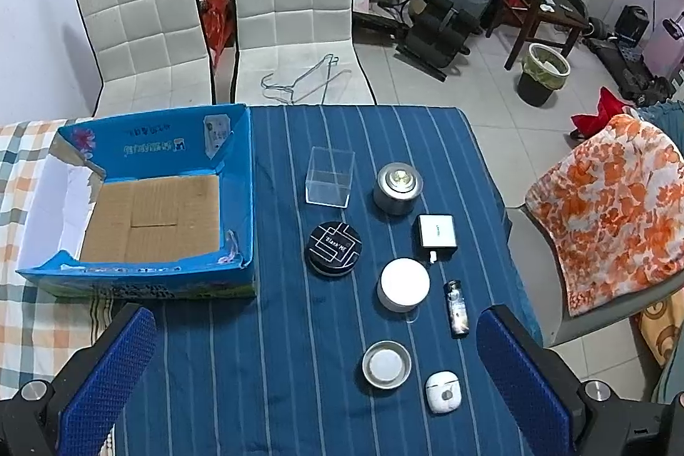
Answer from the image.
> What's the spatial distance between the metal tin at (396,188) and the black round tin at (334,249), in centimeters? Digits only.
12.9
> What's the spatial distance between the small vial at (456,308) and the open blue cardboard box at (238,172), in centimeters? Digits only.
36.2
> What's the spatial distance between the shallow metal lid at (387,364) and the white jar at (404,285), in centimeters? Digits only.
10.7
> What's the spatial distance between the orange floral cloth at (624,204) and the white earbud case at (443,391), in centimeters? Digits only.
59.6
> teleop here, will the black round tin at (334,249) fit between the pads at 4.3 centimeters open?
no
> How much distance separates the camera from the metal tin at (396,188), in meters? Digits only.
0.557
